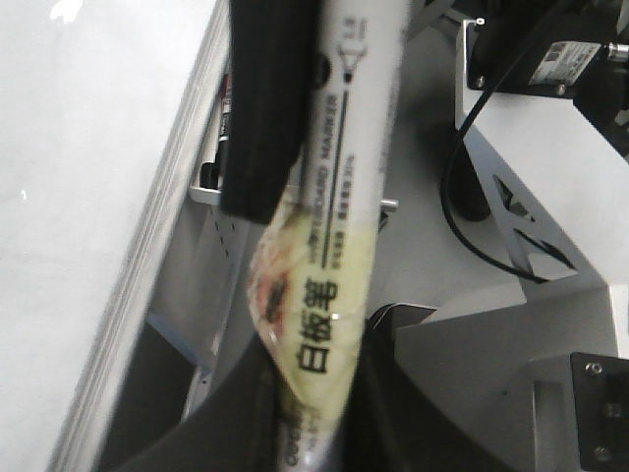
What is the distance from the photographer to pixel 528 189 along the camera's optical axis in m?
0.426

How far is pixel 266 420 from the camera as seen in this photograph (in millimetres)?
73

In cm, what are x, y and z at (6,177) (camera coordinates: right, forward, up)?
(-13.3, 21.1, 1.7)

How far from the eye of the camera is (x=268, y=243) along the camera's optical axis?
90mm

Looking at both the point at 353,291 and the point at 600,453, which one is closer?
the point at 353,291

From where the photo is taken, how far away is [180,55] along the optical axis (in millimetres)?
296

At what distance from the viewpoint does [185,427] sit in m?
0.070

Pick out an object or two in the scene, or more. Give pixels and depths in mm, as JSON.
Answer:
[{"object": "white marker", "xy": [339, 198], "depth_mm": 81}]

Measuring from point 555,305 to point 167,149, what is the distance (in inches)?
15.63

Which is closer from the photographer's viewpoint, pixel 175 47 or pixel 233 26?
pixel 233 26

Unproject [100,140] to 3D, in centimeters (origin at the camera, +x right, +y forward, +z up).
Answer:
(-10.8, 24.7, 3.9)

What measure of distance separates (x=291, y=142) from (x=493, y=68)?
387mm

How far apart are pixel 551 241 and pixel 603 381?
0.491 feet

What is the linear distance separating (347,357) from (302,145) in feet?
0.128

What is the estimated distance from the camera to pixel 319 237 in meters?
0.082

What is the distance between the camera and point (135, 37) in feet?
0.896

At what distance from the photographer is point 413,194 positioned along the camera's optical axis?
1279 mm

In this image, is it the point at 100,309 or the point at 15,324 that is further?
the point at 100,309
